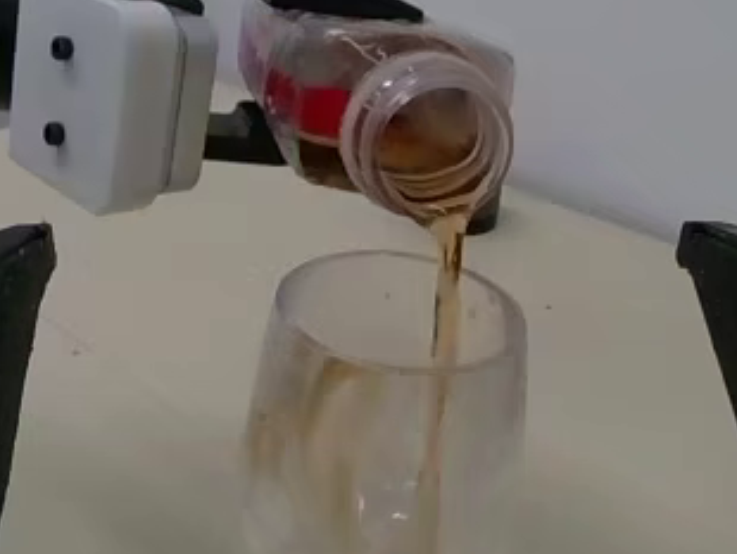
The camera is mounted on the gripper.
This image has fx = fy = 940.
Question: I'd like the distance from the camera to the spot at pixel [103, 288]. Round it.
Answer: about 53 cm

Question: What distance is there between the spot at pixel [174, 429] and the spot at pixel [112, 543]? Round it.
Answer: about 7 cm

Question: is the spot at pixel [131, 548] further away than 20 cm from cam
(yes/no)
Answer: yes

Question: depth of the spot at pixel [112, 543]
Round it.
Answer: about 35 cm

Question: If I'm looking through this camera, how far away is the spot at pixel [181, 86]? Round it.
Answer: about 19 cm

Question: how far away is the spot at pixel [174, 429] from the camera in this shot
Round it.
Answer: about 42 cm

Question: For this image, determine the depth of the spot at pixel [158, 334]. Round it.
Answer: about 49 cm

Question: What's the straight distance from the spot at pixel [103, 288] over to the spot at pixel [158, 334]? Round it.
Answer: about 6 cm

